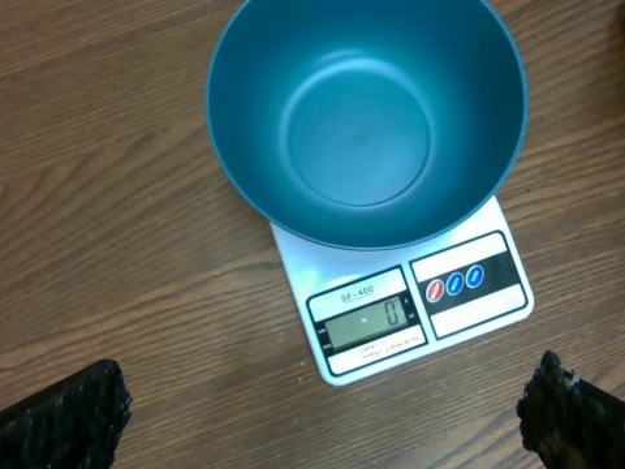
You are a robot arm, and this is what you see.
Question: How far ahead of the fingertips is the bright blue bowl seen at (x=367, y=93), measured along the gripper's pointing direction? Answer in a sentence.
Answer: Depth-wise, along the approach, the bright blue bowl lies in front of the fingers by 0.231 m.

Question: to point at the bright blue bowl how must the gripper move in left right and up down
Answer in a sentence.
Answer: Before approaching the bright blue bowl, the arm must first move 0.024 m to the right and 0.032 m up.

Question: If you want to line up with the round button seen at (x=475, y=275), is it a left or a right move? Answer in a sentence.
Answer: Relative to the end effector, the round button seen at (x=475, y=275) falls on the right.

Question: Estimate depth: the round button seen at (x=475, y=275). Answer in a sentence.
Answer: Measured from the camera, the round button seen at (x=475, y=275) is 0.286 m away.

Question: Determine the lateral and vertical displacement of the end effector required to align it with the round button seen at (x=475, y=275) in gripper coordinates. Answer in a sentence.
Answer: Aligning the claw with the round button seen at (x=475, y=275) in the end effector's frame takes 0.097 m to the right and 0.078 m down.

